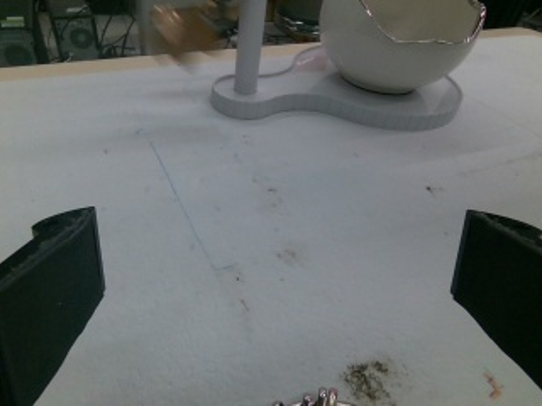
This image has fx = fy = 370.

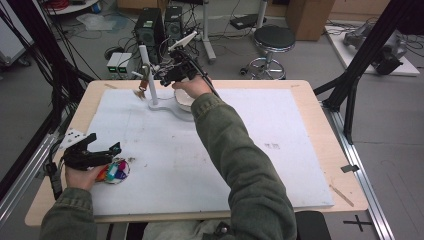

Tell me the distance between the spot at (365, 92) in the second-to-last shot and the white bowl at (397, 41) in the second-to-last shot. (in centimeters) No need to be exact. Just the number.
6
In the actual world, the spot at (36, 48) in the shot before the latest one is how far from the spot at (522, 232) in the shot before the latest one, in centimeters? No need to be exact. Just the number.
155
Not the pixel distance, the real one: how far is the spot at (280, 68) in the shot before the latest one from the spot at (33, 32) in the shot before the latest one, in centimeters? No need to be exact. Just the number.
125
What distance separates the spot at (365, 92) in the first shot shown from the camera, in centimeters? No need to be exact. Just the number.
35
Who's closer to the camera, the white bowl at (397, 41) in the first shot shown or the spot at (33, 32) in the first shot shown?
white bowl at (397, 41) in the first shot shown
